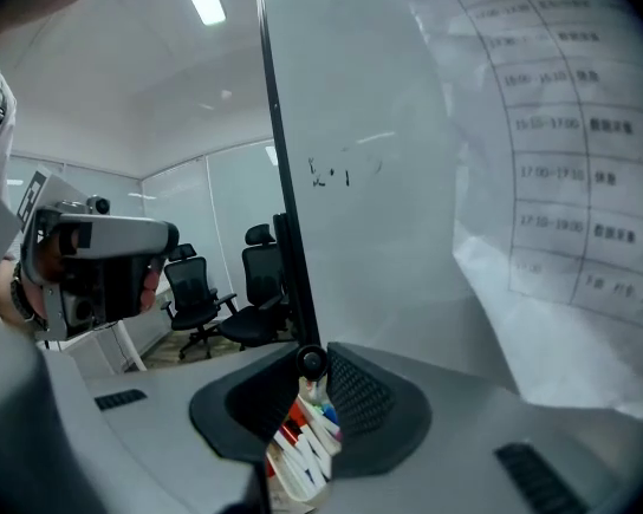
Q1. Quick one: depth of the surface at (x=332, y=262)?
A1. Around 0.14 metres.

Q2. Give the depth of the surface at (x=202, y=278) relative to the camera.
A2. About 1.84 metres.

Q3. From the camera, how far is the surface at (x=209, y=247)?
A3. Depth: 2.21 metres.

Q4. Now determine: the surface at (x=175, y=262) or the surface at (x=411, y=248), which is farther from the camera?
A4. The surface at (x=175, y=262) is further away.

Q5. At what distance from the camera does the surface at (x=266, y=226) appear?
A5. Maybe 1.61 metres.

Q6. The surface at (x=254, y=245) is how far from the camera?
A6. That's 1.68 metres.

